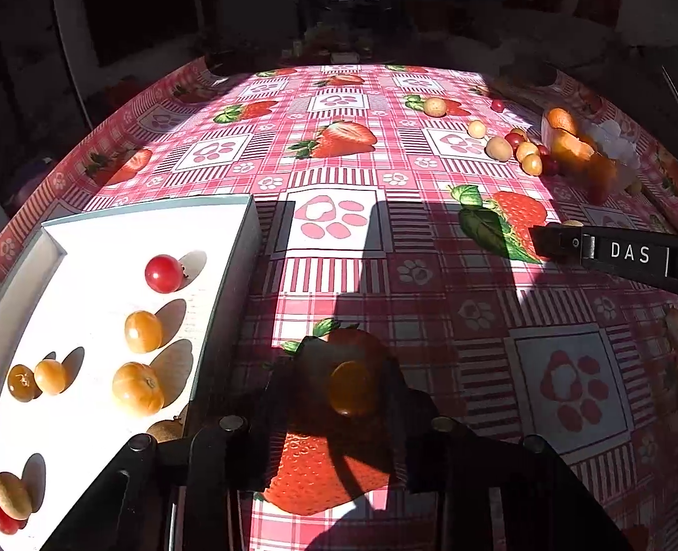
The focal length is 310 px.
| the spot at pixel [438, 50]-the spot at pixel [350, 371] closer to camera | The spot at pixel [350, 371]. |
| the spot at pixel [378, 24] depth from viewpoint | 1.68 m. |
| range to the spot at pixel [473, 88] | 0.42 m. |
| proximity winner the spot at pixel [343, 49] vs the spot at pixel [154, 160] | The spot at pixel [154, 160]. |
| depth at the spot at pixel [440, 65] | 1.80 m. |
| direct distance the spot at pixel [440, 65]–the spot at pixel [154, 160] | 2.28 m. |
